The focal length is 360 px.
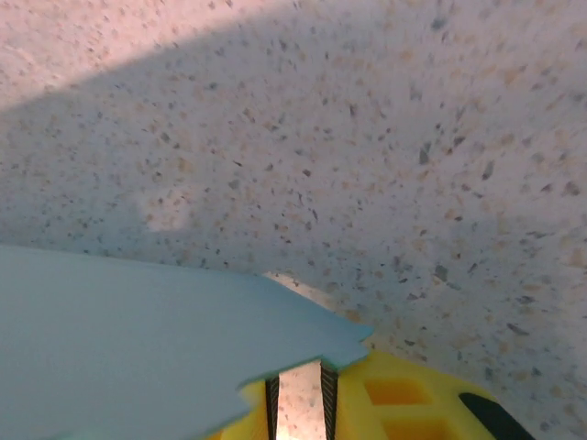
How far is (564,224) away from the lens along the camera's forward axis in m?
0.082

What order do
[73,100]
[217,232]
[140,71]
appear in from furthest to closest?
1. [73,100]
2. [140,71]
3. [217,232]

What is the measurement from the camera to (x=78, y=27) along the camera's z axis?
174 mm

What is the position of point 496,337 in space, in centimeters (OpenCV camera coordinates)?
(4.9, 2.8, 8.6)

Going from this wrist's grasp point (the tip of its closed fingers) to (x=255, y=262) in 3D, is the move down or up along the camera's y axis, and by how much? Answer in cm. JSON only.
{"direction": "up", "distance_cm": 2.2}

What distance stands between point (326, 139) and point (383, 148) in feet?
0.060

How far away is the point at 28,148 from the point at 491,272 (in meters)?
0.218

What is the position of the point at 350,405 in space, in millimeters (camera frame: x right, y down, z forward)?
(9, 30, 60)

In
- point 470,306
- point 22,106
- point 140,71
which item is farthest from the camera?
point 22,106

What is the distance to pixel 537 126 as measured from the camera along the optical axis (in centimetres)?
8.5

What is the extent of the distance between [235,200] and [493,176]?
0.078 metres

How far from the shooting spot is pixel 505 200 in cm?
8.7

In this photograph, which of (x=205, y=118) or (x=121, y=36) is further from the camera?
(x=121, y=36)

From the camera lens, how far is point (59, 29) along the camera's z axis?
0.596 feet

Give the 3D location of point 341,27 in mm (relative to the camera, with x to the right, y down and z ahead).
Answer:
(14, -61, 111)

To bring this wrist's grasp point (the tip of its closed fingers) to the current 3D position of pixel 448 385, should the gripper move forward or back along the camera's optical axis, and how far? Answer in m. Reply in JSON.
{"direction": "back", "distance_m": 0.028}

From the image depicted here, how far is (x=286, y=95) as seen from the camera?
0.386 feet

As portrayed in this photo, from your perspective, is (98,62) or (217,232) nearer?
(217,232)

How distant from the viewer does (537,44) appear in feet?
0.284

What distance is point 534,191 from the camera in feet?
0.278

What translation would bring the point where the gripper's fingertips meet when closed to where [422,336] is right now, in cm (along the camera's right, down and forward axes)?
(3.2, -0.5, 0.1)

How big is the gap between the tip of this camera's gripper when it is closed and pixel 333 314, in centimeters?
1.6

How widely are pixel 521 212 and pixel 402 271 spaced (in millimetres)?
32

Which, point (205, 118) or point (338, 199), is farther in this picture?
point (205, 118)

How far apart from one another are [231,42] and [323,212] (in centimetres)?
7.3

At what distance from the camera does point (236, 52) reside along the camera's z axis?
12.9 centimetres
